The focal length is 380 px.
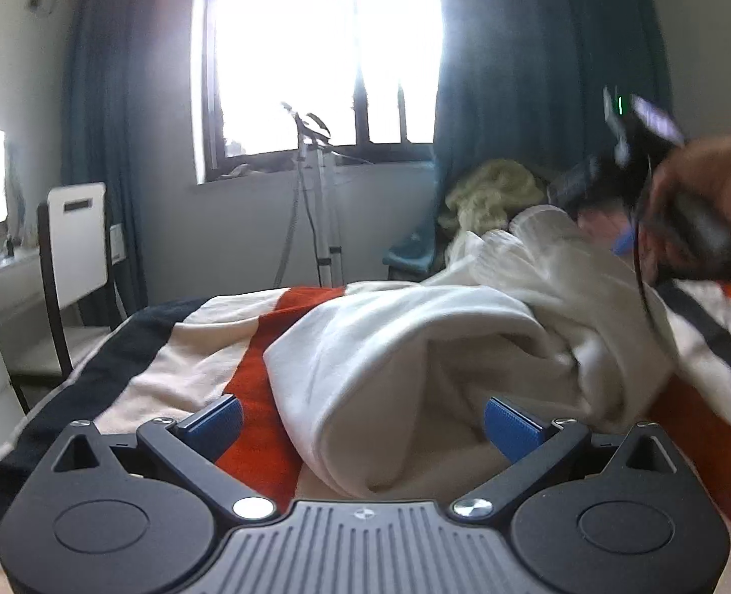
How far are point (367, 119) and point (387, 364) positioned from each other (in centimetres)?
160.1

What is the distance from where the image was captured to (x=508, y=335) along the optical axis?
0.246 m

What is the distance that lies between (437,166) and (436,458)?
136.8 centimetres

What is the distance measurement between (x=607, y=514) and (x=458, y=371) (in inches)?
7.31

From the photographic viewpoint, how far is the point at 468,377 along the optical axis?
23.4cm

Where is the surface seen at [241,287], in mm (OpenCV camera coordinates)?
(-543, -44, 1585)

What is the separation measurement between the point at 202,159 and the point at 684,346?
5.923 feet

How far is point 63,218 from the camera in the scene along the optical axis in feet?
2.690

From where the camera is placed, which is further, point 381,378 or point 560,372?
point 560,372

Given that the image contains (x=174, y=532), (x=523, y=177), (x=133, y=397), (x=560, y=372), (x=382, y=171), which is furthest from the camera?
(x=382, y=171)

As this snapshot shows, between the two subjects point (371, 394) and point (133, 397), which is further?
point (133, 397)

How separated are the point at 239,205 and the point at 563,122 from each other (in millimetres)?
1482

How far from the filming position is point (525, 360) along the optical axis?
23.7cm

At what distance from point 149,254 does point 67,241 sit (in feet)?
2.288

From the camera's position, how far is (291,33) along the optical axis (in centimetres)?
143.5

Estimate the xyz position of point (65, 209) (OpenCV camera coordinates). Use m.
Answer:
(-0.884, -0.267, 0.821)

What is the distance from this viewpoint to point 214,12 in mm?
1334

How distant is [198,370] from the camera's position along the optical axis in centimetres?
35.2

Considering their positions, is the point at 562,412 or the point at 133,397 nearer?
the point at 562,412

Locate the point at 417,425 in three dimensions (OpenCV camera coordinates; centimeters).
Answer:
(3.2, 8.0, 22.2)

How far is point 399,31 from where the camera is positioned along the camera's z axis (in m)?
1.425

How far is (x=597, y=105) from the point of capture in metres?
1.345

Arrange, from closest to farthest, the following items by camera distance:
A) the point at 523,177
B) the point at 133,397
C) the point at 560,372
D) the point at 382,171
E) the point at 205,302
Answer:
the point at 560,372 → the point at 133,397 → the point at 205,302 → the point at 523,177 → the point at 382,171
